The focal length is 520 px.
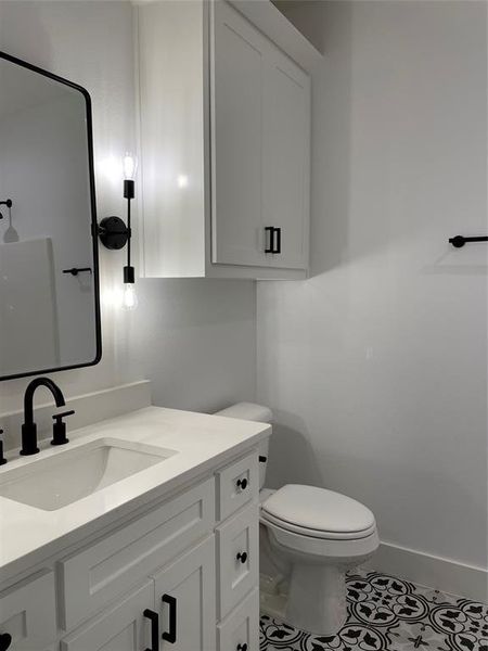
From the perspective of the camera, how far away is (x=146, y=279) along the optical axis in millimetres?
1856

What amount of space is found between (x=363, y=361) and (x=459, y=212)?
0.75 meters

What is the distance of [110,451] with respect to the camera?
1.49m

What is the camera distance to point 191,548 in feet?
4.19

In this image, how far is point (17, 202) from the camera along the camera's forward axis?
4.58 feet

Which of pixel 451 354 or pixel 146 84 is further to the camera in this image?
pixel 451 354

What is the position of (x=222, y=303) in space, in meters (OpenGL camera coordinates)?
(-0.09, 0.10, -2.32)

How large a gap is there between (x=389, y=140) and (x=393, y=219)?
1.11 feet

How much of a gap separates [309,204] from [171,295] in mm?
865

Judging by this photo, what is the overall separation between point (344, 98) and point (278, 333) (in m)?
1.12

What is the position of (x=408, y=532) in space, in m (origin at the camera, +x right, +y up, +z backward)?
(0.73, -0.92, -2.32)

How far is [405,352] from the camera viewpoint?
228 cm

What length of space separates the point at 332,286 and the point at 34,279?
1.40 meters

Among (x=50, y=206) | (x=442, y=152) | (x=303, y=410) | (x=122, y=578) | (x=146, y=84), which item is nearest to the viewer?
(x=122, y=578)

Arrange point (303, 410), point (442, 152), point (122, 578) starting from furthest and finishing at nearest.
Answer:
point (303, 410) > point (442, 152) > point (122, 578)

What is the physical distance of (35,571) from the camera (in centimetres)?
89

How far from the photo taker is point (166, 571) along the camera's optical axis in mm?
1193

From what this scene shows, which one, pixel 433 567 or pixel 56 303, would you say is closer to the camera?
pixel 56 303

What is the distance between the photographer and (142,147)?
1.79m

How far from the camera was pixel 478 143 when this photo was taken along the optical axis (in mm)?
2068

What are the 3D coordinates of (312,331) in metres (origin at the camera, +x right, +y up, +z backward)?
(0.33, -0.03, -2.49)

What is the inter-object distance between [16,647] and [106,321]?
1.01 metres

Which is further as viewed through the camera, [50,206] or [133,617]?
[50,206]
